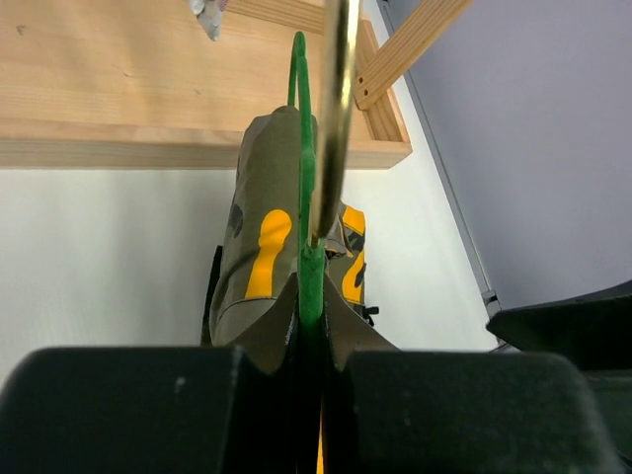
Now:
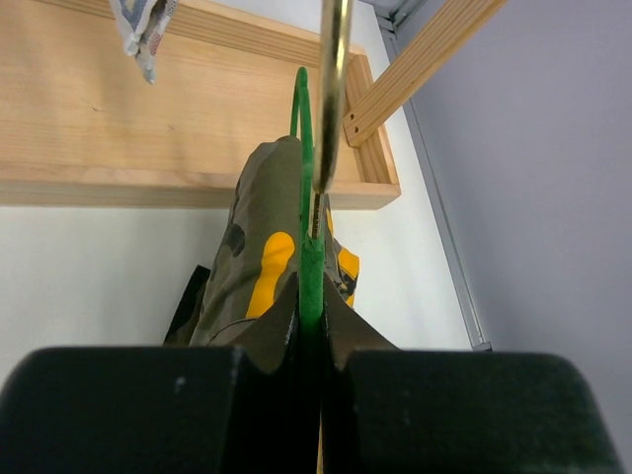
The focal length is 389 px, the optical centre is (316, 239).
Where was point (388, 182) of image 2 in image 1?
[400, 140]
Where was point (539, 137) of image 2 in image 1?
[534, 95]
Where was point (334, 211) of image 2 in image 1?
[350, 171]
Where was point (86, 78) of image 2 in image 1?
[114, 45]
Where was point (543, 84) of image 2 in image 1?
[536, 43]
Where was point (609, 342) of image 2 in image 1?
[604, 278]
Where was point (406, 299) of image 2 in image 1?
[420, 250]
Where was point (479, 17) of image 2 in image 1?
out of view
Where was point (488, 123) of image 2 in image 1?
[484, 85]
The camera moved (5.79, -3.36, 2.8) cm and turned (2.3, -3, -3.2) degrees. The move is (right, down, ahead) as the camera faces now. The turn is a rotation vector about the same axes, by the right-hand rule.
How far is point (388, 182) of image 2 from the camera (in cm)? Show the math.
Match in image 1: (400, 140)
Lens distortion: small
With the camera's turn undone = (400, 140) rotated by (-2.3, 3, 3.2) degrees = (426, 161)
Parallax in x = 426 - 388 = 38 px
Pixels from centre = 426 - 316 = 110 px
Depth = (focal length * move right - pixels from centre * move ahead) / parallax = (389 * 5.79 - 110 * 2.8) / 38 = (2252.31 - 308) / 38 = 1944.31 / 38 = 51.2 cm
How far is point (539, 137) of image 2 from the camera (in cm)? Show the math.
Match in image 1: (534, 95)
Lens distortion: small
With the camera's turn undone = (534, 95) rotated by (-2.3, 3, 3.2) degrees = (566, 121)
Parallax in x = 566 - 539 = 27 px
Pixels from centre = 566 - 316 = 250 px
Depth = (focal length * move right - pixels from centre * move ahead) / parallax = (389 * 5.79 - 250 * 2.8) / 27 = (2252.31 - 700) / 27 = 1552.31 / 27 = 57.5 cm
